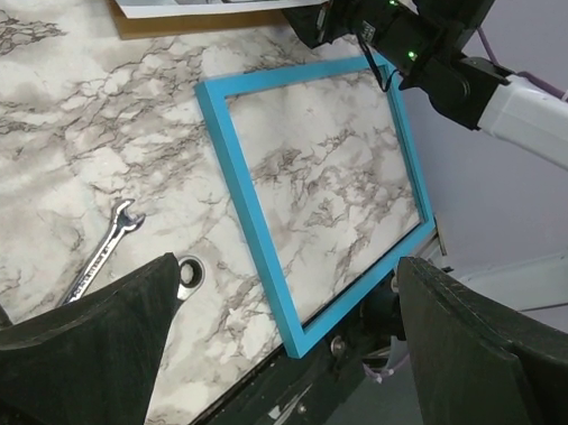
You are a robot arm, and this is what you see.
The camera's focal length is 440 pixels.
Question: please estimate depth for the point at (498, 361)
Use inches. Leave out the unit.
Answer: 2.8

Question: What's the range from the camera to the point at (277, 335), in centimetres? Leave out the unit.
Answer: 53.0

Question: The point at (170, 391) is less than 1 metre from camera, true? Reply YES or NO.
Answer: YES.

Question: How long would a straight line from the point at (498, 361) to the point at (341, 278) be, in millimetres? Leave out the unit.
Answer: 569

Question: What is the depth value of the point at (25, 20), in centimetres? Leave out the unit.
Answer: 36.5

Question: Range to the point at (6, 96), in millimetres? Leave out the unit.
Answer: 350

